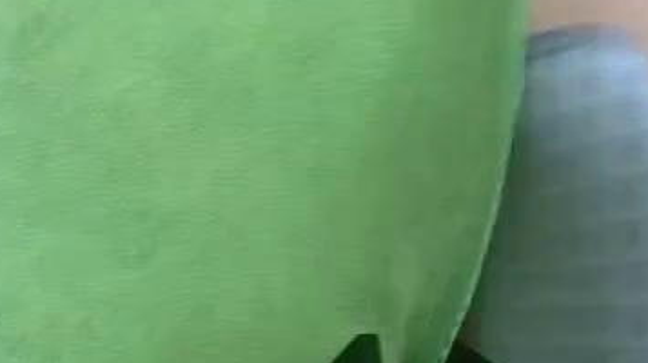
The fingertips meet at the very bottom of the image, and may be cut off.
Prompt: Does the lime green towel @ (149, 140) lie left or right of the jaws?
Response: left

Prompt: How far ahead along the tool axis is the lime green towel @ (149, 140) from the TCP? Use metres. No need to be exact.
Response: 0.04

